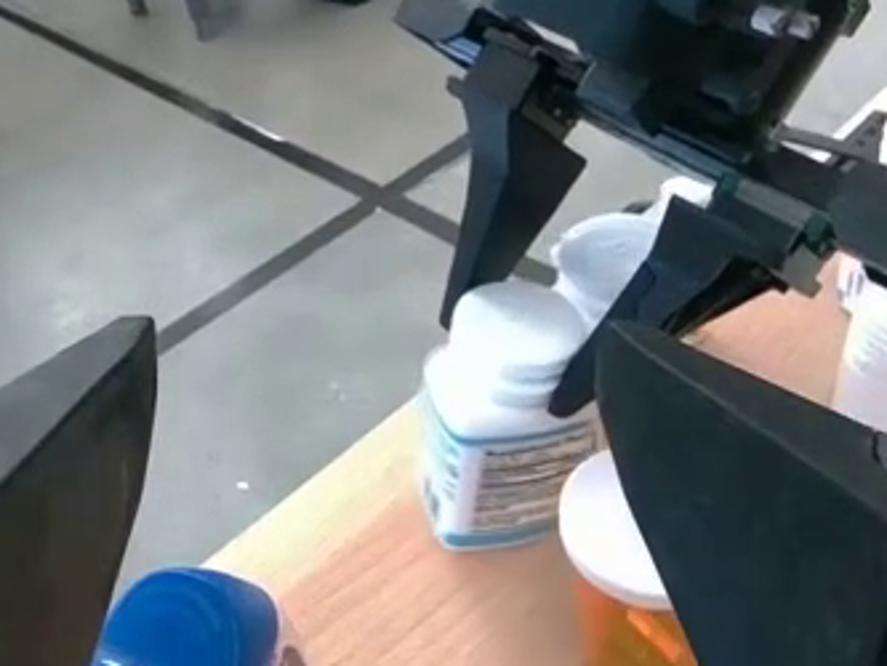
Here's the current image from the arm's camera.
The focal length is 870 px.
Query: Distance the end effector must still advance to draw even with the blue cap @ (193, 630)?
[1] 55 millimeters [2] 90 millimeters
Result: 1
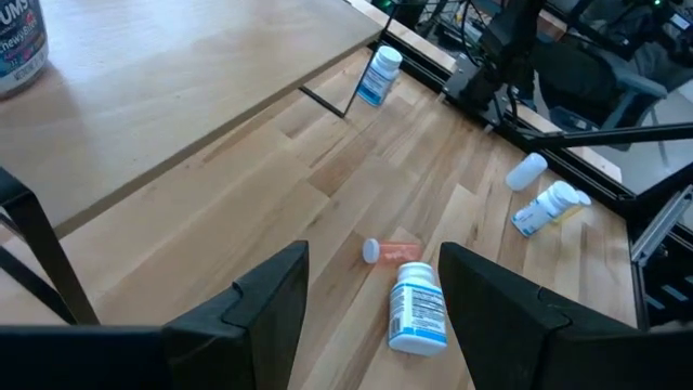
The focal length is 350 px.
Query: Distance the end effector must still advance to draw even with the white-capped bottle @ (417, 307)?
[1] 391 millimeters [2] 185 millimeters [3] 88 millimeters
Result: 2
